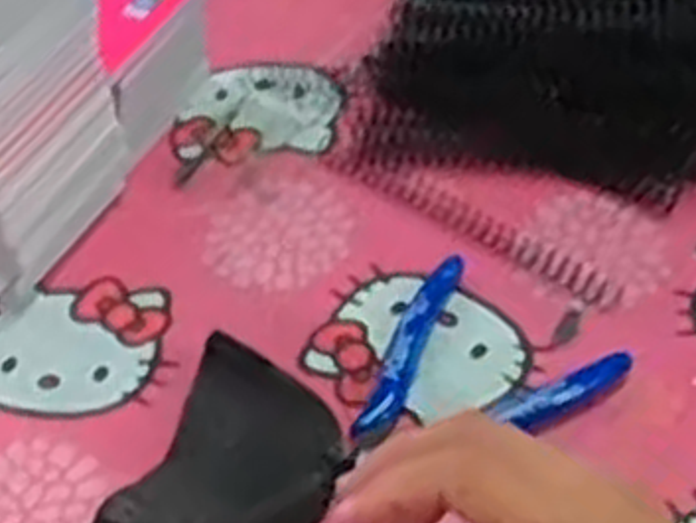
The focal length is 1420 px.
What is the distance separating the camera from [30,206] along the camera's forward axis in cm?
55.1

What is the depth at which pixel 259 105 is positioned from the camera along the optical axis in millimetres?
684

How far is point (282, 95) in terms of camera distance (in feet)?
2.25

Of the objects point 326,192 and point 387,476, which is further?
point 326,192

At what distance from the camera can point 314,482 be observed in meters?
0.52

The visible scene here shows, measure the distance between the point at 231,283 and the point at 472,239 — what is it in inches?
4.06

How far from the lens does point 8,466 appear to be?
53.8cm

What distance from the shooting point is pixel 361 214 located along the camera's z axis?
625 millimetres

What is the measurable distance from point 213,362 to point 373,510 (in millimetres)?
131

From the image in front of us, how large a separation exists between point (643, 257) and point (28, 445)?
261 mm

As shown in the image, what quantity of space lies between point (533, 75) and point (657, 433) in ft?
0.57

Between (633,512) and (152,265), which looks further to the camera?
(152,265)

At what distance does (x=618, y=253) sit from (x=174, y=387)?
192mm

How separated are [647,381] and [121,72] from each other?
0.25 m

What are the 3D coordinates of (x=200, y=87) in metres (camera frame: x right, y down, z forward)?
(-0.072, -0.084, 0.687)

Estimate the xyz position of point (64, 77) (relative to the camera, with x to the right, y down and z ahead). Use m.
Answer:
(-0.113, -0.073, 0.558)

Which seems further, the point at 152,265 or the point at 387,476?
the point at 152,265

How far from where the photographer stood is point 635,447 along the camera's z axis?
1.752 ft

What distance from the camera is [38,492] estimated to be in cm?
53.0

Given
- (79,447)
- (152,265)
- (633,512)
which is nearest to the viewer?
(633,512)

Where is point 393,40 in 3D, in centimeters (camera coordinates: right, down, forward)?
(2.1, -10.2, 65.9)

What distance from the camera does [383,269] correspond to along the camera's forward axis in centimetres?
60.4

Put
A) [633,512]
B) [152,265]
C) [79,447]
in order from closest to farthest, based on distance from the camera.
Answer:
1. [633,512]
2. [79,447]
3. [152,265]
